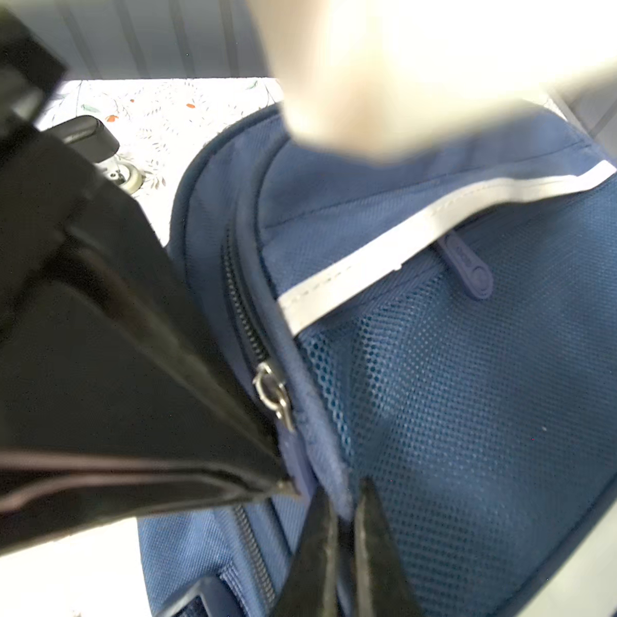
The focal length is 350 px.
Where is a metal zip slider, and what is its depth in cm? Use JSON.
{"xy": [268, 380], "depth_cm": 9.0}
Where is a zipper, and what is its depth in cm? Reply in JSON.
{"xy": [265, 585], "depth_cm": 10.5}
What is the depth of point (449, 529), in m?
0.10
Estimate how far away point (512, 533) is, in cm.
10.6
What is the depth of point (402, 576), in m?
0.06
